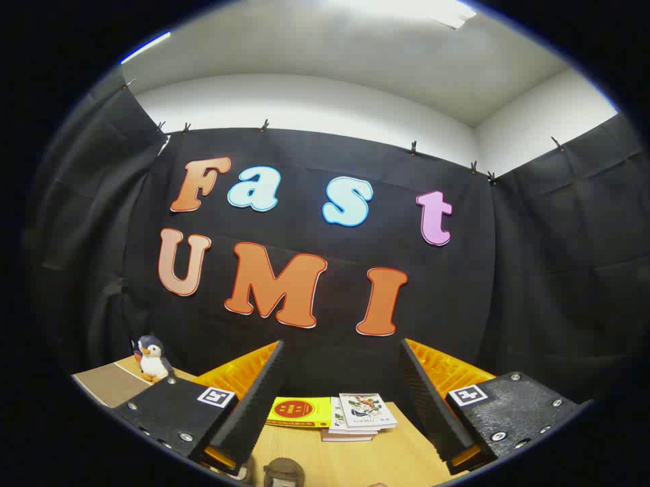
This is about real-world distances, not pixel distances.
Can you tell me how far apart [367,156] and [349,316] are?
32.33 inches

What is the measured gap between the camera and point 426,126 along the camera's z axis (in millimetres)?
1292

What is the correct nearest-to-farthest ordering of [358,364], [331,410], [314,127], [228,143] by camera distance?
[331,410], [358,364], [228,143], [314,127]

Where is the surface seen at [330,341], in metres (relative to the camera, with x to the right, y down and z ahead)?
(0.012, 0.426, 0.766)

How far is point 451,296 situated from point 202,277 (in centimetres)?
105.6

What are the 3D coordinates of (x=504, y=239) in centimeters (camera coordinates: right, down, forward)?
(80.1, -3.0, 76.2)

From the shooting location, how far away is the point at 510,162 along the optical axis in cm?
103.3

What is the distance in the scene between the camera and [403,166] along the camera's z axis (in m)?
0.961

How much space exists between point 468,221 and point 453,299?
42.1 centimetres

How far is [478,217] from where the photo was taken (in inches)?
34.13

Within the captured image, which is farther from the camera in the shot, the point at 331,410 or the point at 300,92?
the point at 300,92

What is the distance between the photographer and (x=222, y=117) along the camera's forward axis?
1186mm

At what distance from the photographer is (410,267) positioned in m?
0.835

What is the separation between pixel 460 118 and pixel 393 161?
1251 mm

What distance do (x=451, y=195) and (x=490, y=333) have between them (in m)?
0.770

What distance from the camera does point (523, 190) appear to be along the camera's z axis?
0.661 meters

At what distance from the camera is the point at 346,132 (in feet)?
3.857

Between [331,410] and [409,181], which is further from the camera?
[409,181]

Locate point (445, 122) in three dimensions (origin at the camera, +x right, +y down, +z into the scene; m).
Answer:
(0.933, -1.145, 1.338)

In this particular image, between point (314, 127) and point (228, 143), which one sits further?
point (314, 127)

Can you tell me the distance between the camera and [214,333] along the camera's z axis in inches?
30.49

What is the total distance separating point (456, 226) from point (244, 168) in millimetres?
1030

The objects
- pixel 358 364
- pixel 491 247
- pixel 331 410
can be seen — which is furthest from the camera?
pixel 491 247
